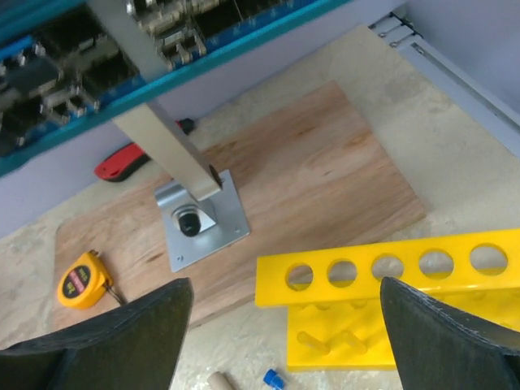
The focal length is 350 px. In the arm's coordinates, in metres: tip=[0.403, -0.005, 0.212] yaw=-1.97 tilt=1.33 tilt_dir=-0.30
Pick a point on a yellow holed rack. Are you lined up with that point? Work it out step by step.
Yellow holed rack: pixel (322, 302)
Going straight down, the gripper lands at: (363, 357)
Error right in the image ≈ -0.013 m
Error up in the image ≈ 0.026 m
Image right, in the arm's axes = (cos(yaw), sin(yaw)) = (cos(-1.97), sin(-1.97)) = (-0.389, -0.921)
Image up, in the arm's axes = (-sin(yaw), cos(yaw)) = (0.921, -0.389)
Move = error right × image right + error up × image up = -0.013 × (-0.389, -0.921) + 0.026 × (0.921, -0.389) = (0.029, 0.002) m
Target = tip + move = (0.403, -0.005) + (0.029, 0.002) = (0.432, -0.003) m
Distance to move = √(0.029² + 0.002²) = 0.029 m
Lined up (within 0.02 m)? 0.029 ≥ 0.02, so no
